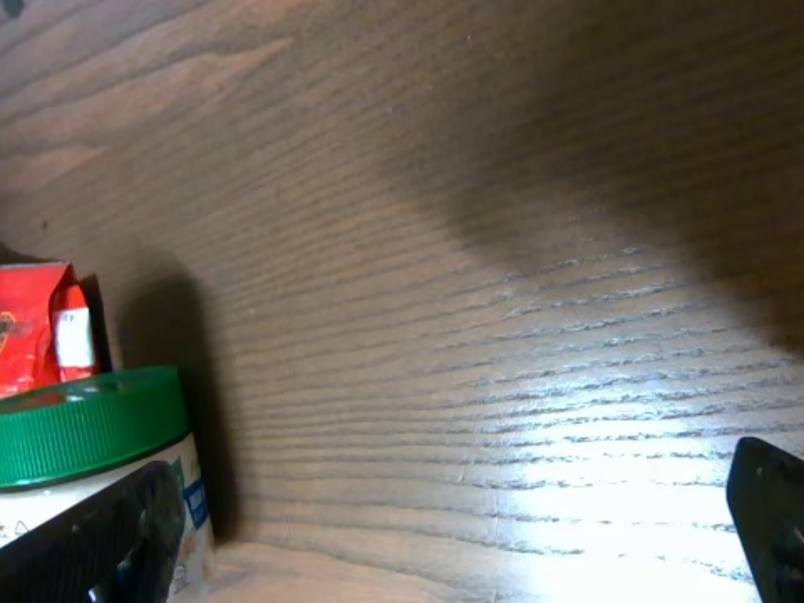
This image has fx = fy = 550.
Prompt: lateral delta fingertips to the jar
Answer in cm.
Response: From here, 12 cm to the left.

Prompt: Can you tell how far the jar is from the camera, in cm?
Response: Looks like 17 cm.

